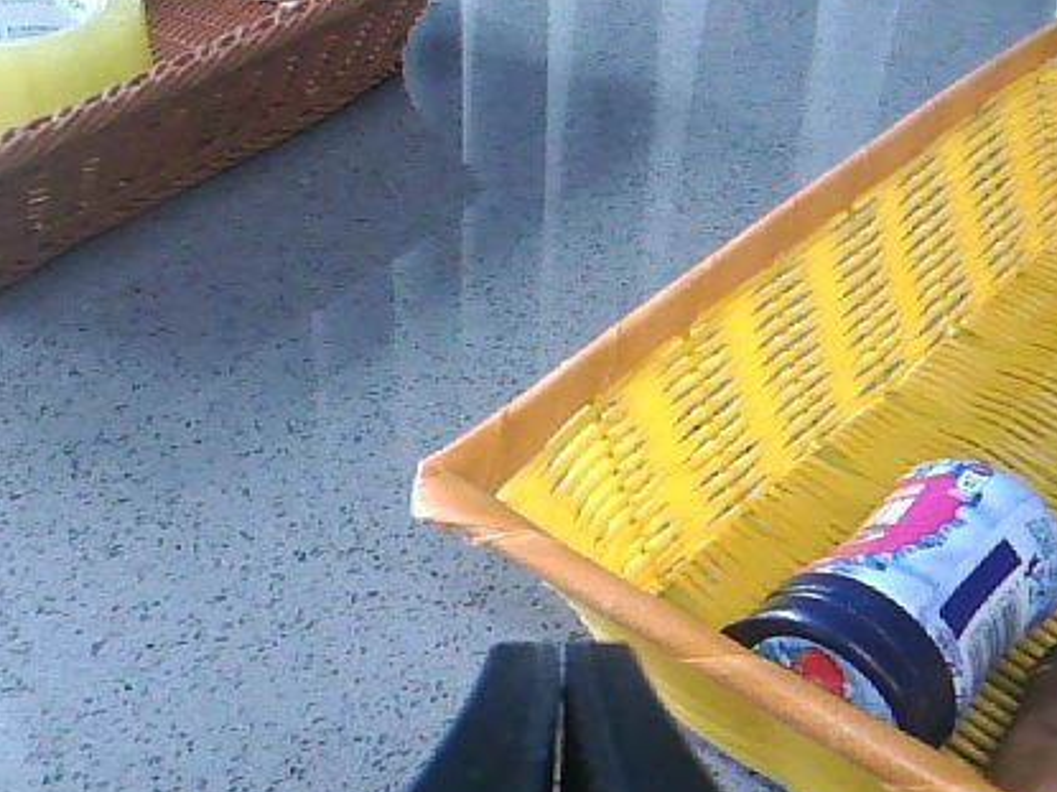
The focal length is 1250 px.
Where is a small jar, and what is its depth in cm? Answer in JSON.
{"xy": [900, 622], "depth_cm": 26.5}
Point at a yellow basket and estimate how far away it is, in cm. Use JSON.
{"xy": [979, 291], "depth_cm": 44.7}
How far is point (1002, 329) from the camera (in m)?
0.438
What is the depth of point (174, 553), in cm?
36.5
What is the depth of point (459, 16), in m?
0.689
